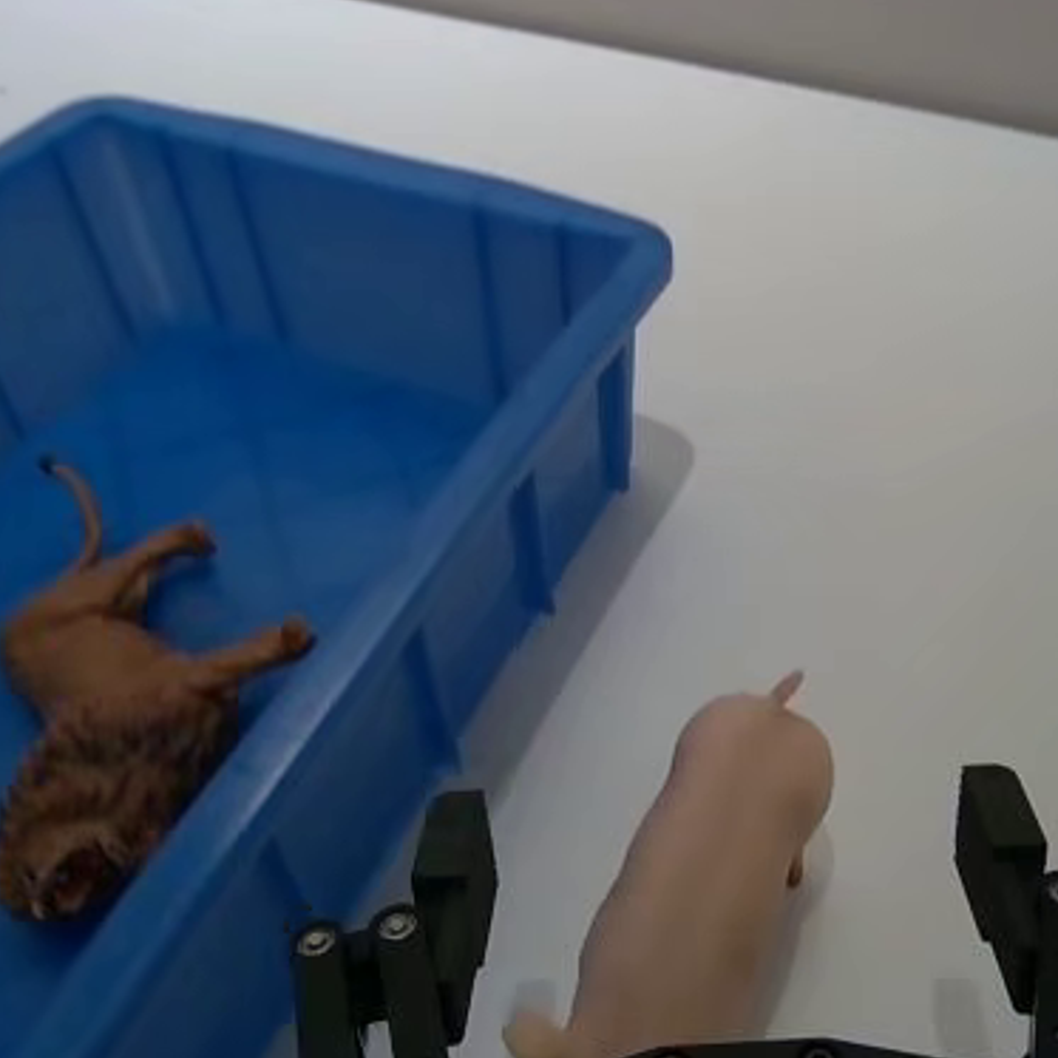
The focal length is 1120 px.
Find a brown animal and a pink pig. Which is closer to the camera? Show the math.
Brown animal: at (140, 716), depth ≈ 21.5 cm
Pink pig: at (682, 937), depth ≈ 17.6 cm
Depths: 17.6 < 21.5
Closer: pink pig
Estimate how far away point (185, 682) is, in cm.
22.3
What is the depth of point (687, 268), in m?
0.383
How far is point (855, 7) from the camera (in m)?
0.456
